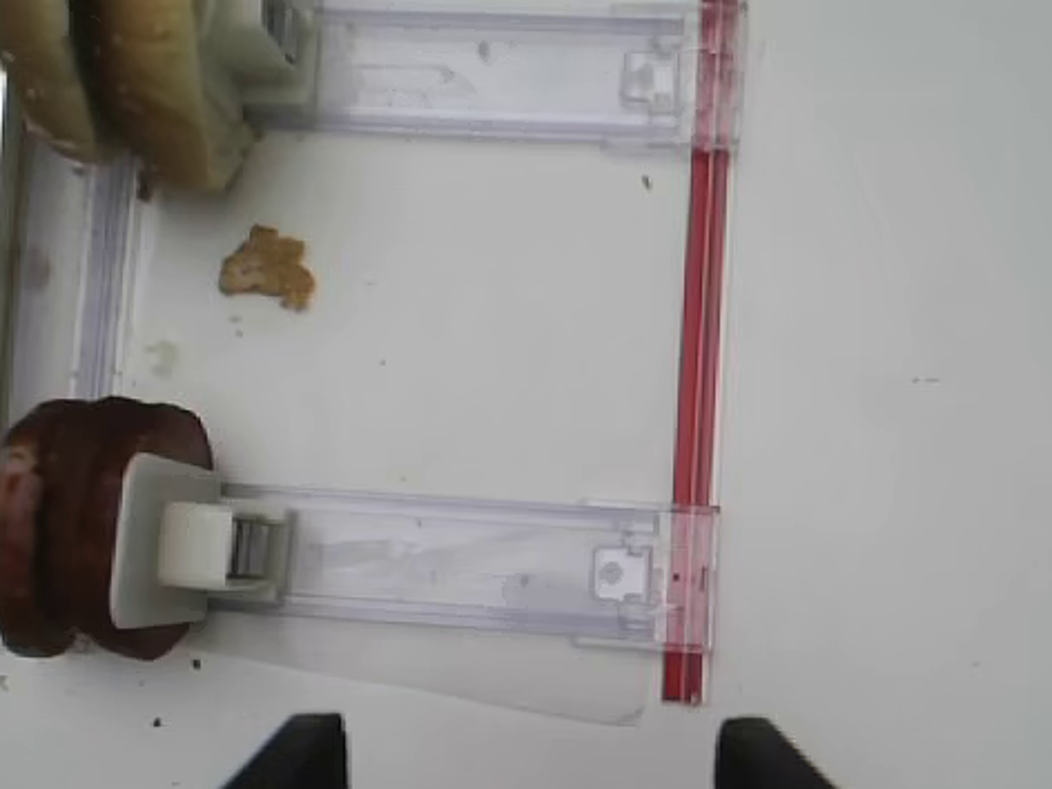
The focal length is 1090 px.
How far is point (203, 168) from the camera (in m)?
0.26
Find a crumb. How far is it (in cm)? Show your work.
Position in the image: (268, 266)
Opposite edges: (228, 257), (311, 275)
Span in the image = sqrt((311 - 228)^2 + (275 - 257)^2) = 85 px
Physical span ≈ 2.3 cm
Depth = focal length * physical span / span in the image = 1090 * 2.3 / 85 = 29.5 cm
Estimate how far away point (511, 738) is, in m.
0.28
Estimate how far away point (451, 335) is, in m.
0.29
